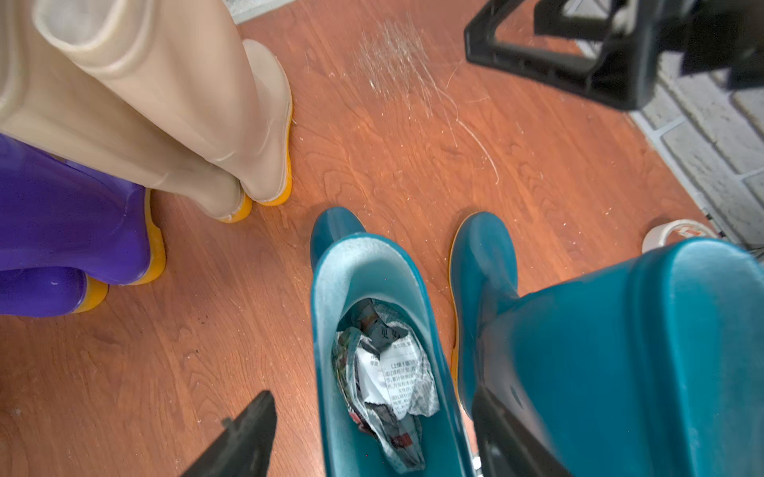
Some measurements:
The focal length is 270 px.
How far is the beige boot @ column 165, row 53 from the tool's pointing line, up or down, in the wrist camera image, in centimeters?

up: 11.0 centimeters

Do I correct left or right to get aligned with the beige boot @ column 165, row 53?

left

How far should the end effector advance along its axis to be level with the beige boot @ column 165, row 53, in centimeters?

11.6 centimeters

